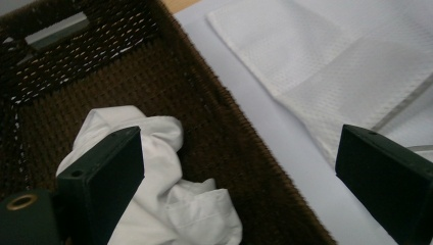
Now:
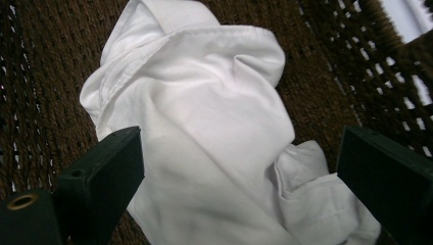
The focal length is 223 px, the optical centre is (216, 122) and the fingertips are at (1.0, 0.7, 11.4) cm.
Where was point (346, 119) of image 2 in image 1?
[234, 162]
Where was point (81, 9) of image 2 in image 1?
[63, 118]
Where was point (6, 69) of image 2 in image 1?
[9, 164]
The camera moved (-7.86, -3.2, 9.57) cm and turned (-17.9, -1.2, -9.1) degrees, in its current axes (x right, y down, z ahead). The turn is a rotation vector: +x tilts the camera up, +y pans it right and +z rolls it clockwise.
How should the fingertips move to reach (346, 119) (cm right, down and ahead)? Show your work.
In image 1: (234, 162)
Lens distortion: small
Corrected for the turn = (234, 162) rotated by (17.9, 1.2, 9.1) degrees = (238, 95)
Disparity in x = 238 - 346 = -108 px
Pixels from centre = 238 - 216 = 22 px
Depth = (focal length * move right - pixels from centre * move ahead) / disparity = (223 * (-7.86) - 22 * 9.57) / (-108) = (-1752.78 - 210.54) / (-108) = -1963.32 / (-108) = 18.2 cm
Right of the camera ≈ 10.8 cm
Down from the camera ≈ -0.2 cm
Offset = (right, down, depth) - fingertips = (10.8, -0.2, 18.2) - (1.0, 0.7, 11.4) = (9.8, -0.9, 6.8) cm
Between the fingers? no
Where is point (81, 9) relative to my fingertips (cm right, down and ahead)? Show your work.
In image 1: (63, 118)
Lens distortion: small, but the point shifts too little to triangulate reliably
Estimated depth ≈ 21.2 cm
Right of the camera ≈ -13.1 cm
Down from the camera ≈ -10.9 cm
Offset = (right, down, depth) - fingertips = (-13.1, -10.9, 21.2) - (1.0, 0.7, 11.4) = (-14.1, -11.6, 9.8) cm
Between the fingers? no
